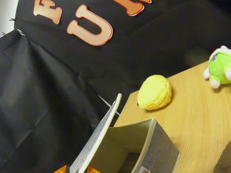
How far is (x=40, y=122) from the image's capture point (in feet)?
2.503

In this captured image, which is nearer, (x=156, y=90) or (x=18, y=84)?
(x=156, y=90)

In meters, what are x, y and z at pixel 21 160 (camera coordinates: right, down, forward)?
(-0.593, 0.546, 0.561)

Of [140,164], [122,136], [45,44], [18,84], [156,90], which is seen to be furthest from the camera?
[45,44]

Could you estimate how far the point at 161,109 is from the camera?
0.524 metres

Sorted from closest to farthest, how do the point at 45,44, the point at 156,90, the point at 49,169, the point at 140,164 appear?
the point at 140,164, the point at 156,90, the point at 49,169, the point at 45,44

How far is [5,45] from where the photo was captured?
915mm

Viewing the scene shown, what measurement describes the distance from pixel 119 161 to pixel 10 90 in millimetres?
911

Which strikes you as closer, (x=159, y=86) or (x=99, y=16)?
(x=159, y=86)

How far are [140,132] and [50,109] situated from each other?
2.484ft

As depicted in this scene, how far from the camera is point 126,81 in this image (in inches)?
39.40

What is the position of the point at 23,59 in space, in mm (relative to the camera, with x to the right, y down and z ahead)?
(-764, -322, 925)

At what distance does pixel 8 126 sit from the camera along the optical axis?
621 mm

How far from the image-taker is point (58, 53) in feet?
3.602

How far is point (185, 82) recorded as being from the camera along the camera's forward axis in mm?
540

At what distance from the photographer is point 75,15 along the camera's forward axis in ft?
2.480

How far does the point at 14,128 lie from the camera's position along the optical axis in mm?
640

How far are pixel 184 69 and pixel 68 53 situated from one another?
0.900 metres

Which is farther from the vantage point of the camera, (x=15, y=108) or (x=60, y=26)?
(x=60, y=26)

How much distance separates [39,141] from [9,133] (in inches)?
8.85

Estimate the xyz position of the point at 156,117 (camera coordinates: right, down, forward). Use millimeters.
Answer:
(175, 133, 509)

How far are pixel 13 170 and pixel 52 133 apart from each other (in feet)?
1.422

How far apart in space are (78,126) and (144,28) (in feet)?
2.960
